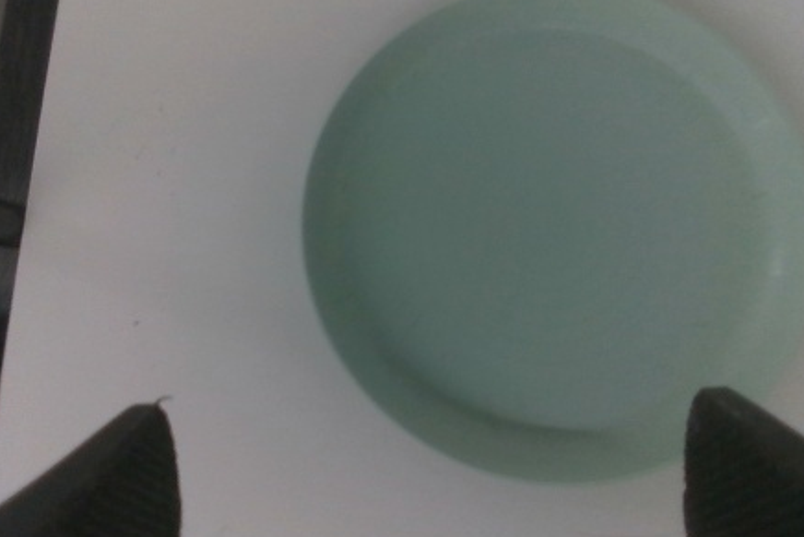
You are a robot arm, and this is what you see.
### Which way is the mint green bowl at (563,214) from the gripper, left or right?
Right.

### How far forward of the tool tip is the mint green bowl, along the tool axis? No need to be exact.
197 millimeters.

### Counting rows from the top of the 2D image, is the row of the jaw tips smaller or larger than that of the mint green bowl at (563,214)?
Larger.

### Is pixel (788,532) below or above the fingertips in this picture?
Below.

